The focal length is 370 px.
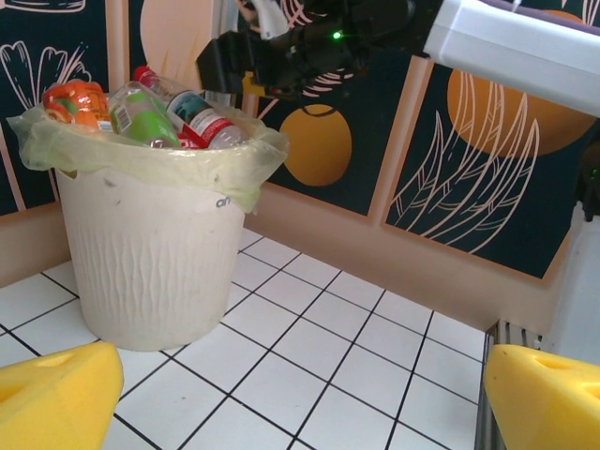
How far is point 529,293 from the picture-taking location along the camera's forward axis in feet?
2.309

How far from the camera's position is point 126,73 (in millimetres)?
651

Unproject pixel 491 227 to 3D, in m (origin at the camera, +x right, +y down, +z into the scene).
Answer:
(0.367, 0.000, 0.699)

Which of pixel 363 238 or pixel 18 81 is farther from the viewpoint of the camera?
pixel 363 238

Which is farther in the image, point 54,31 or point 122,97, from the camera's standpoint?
point 54,31

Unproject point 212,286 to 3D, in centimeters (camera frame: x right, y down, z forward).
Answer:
(-11.8, 8.2, 51.1)

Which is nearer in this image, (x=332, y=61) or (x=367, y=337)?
(x=332, y=61)

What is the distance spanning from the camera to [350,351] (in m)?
0.587

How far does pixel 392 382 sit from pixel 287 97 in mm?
430

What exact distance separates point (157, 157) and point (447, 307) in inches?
26.08

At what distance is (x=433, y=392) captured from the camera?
0.541m

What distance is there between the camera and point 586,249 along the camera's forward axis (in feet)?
1.138

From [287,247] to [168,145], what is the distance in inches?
18.21

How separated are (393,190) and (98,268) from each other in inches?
21.90

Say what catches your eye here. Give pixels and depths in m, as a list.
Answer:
- bin (140, 253): 0.425 m

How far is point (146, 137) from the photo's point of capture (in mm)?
417

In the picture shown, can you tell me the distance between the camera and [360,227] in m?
0.822

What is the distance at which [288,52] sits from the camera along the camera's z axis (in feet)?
1.350
